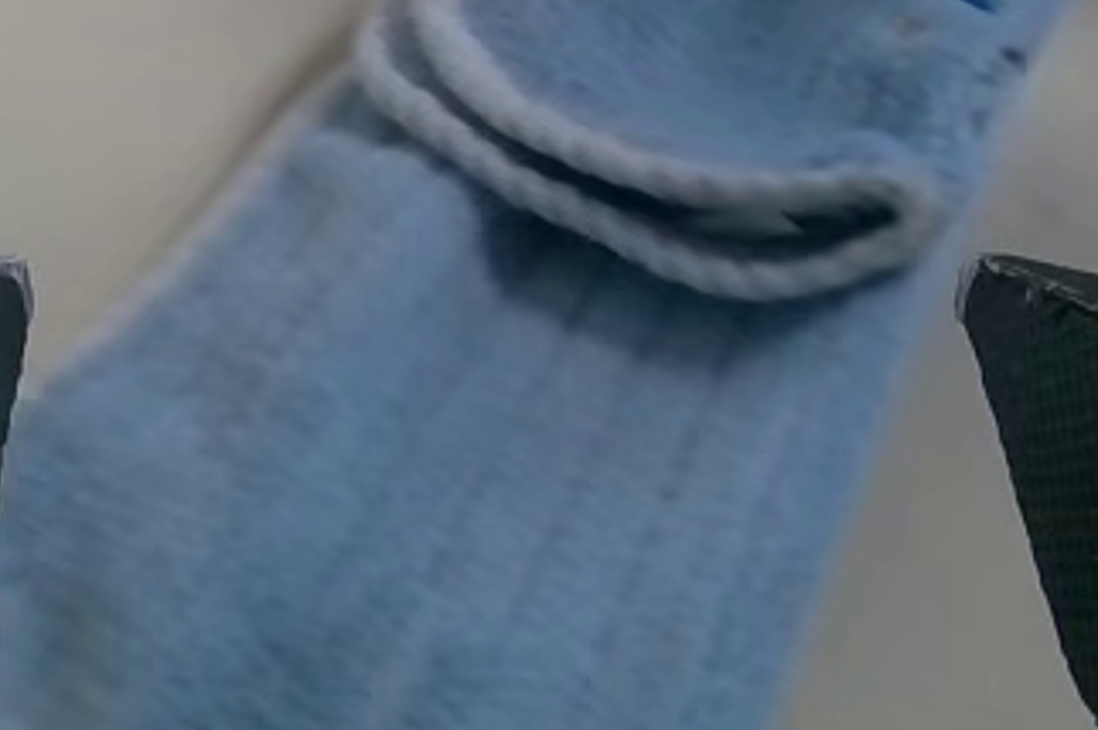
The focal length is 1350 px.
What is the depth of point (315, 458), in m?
0.181
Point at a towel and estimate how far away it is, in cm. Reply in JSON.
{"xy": [414, 540], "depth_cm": 17.4}
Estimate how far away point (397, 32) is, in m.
0.248
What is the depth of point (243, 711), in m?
0.153
